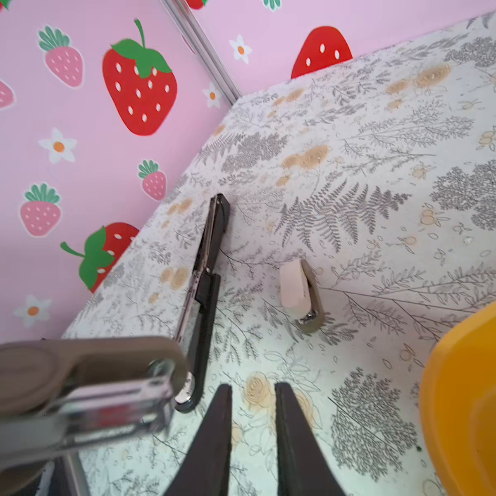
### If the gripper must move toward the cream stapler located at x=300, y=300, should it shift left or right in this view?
right

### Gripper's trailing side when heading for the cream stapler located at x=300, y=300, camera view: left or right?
left

